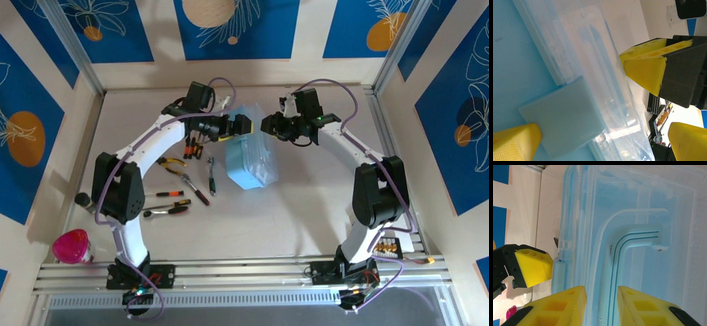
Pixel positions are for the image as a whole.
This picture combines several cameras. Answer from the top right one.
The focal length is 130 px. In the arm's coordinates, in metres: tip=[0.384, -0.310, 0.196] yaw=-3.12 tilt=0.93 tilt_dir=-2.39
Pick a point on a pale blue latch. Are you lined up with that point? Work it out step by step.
Pale blue latch: at (566, 117)
Spot straight below the gripper: (587, 125)
Gap right in the image ≈ -0.015 m
Gap up in the image ≈ 0.008 m
Image right, in the arm's axes = (cos(yaw), sin(yaw)) = (cos(-3.12), sin(-3.12)) = (-1.000, -0.022)
Image up, in the arm's axes = (-sin(yaw), cos(yaw)) = (0.022, -1.000)
Move = gap right × image right + gap up × image up = -0.015 × (-1.000, -0.022) + 0.008 × (0.022, -1.000) = (0.015, -0.008) m
Goal = tip + move = (0.384, -0.310) + (0.015, -0.008) = (0.399, -0.318) m
Length of the move = √(0.015² + (-0.008)²) = 0.017 m
Lined up (within 0.02 m)? 0.017 < 0.02, so yes
